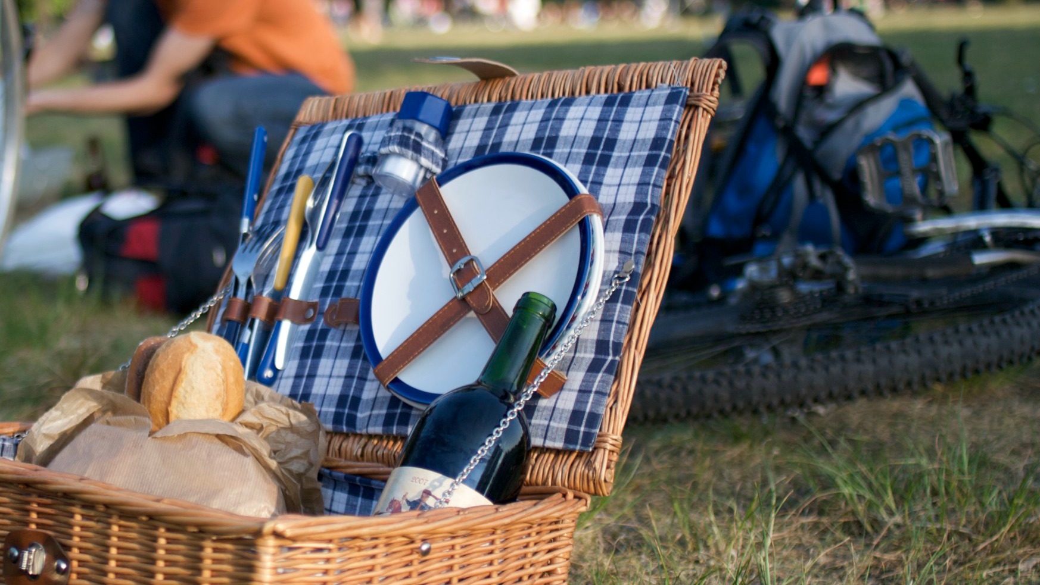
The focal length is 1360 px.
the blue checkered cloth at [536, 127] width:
34.0 centimetres
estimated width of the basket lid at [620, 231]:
43.6 centimetres
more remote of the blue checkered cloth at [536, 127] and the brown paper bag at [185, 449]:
the blue checkered cloth
